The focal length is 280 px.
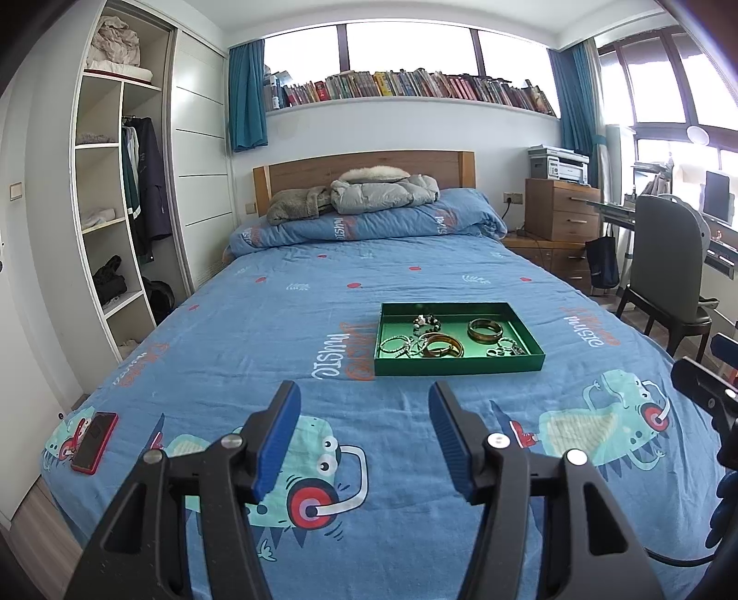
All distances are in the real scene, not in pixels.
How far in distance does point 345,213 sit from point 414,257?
1.778ft

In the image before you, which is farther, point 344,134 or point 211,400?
point 344,134

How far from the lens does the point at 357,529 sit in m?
0.24

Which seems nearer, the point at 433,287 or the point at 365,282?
the point at 433,287

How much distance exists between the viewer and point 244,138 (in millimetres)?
1606

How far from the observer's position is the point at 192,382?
473mm

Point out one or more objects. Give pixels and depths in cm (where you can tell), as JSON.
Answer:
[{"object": "red phone", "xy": [94, 442]}, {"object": "shallow rectangular green tray", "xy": [461, 362], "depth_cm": 43.4}, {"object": "blue dinosaur-print bedspread", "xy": [286, 332], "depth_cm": 62.4}]

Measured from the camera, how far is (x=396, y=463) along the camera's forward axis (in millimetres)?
315

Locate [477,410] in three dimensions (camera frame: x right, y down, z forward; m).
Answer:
(0.162, 0.143, 0.368)

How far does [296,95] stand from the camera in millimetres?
1599

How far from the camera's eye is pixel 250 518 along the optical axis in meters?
0.25

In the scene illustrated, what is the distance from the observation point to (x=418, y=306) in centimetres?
63.5

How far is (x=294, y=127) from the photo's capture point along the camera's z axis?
1676 mm

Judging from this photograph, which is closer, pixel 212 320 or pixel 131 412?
pixel 131 412

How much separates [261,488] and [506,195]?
7.537 ft

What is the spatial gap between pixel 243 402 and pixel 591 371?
620mm

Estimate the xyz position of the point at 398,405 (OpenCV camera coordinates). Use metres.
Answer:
(0.049, 0.139, 0.401)

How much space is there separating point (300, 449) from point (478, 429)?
0.32 metres
